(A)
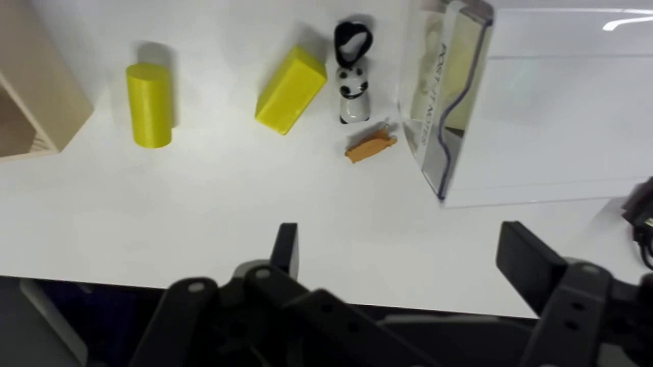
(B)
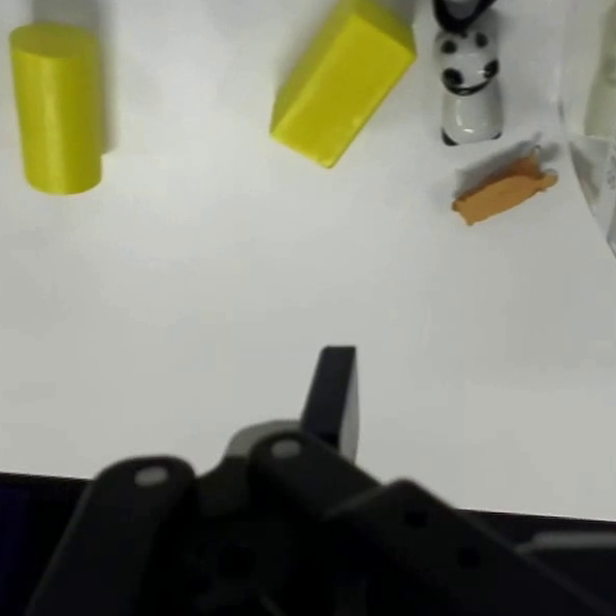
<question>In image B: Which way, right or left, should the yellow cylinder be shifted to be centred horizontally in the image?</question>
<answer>right</answer>
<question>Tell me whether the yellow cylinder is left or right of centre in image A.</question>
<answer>left</answer>
